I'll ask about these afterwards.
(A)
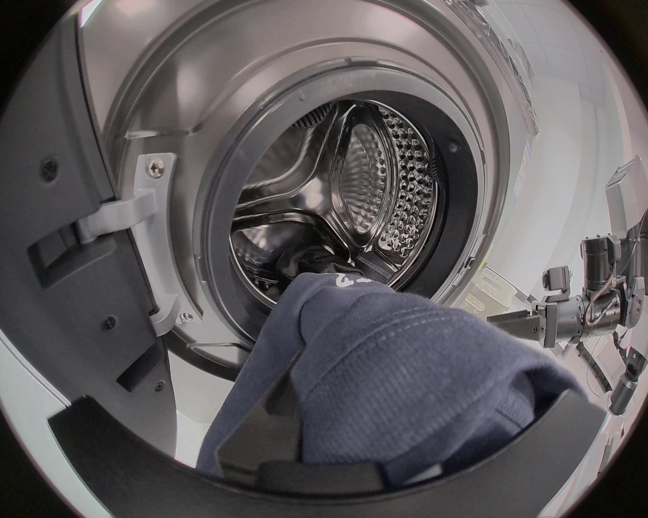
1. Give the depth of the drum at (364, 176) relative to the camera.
~40.6 cm
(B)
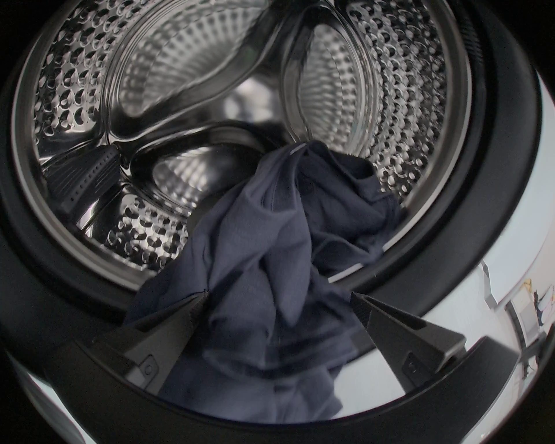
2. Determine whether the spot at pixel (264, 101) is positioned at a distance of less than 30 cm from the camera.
Yes
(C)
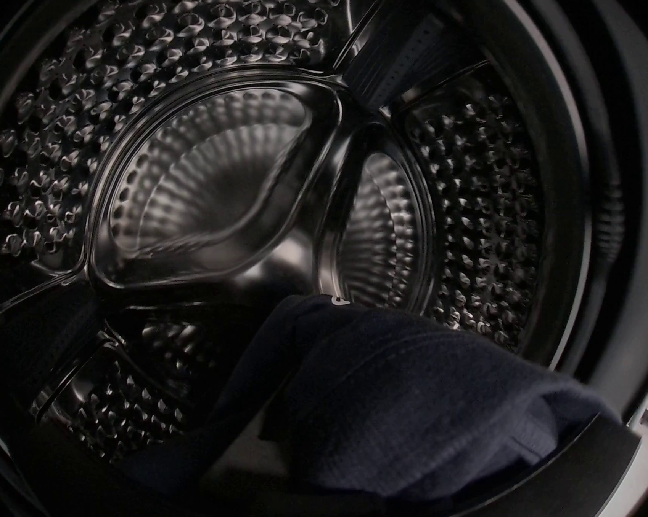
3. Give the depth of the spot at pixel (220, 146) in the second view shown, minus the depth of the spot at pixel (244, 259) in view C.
2.9 cm
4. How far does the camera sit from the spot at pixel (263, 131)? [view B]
~20.6 cm
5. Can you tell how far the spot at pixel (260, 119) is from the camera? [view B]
~19.3 cm
